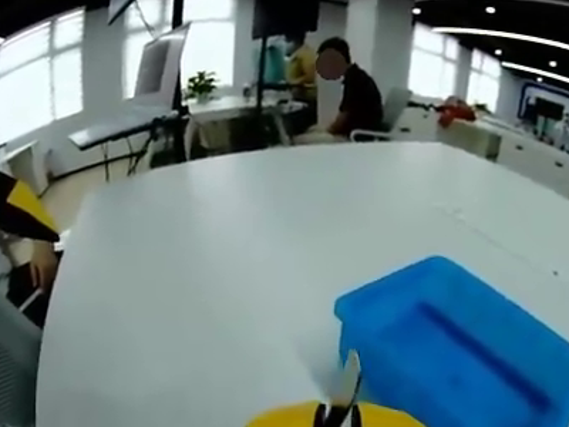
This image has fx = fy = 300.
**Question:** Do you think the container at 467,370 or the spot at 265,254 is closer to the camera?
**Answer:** the container at 467,370

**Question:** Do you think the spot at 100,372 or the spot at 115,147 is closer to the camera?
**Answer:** the spot at 100,372

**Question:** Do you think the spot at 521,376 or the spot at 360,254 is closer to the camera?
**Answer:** the spot at 521,376

